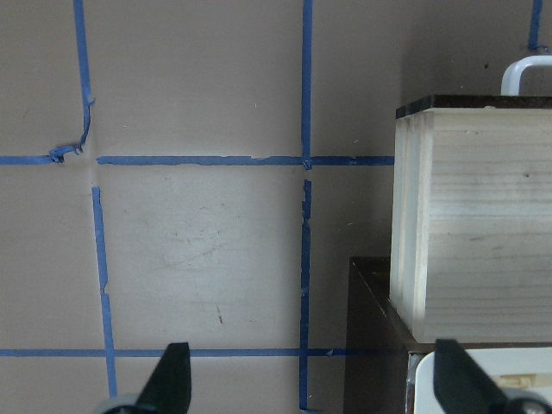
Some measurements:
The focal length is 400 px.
<question>Which is closer to where the photo was taken from, the spot at (277, 133) or the spot at (426, 335)?</question>
<answer>the spot at (426, 335)</answer>
<question>Distance of the spot at (108, 126) from the lens?</question>
<answer>approx. 441mm</answer>
<question>How far away does the spot at (302, 116) sit from the point where this was shot?</question>
<answer>approx. 442mm</answer>
<question>distance camera the spot at (481, 62)</question>
<answer>approx. 433mm</answer>
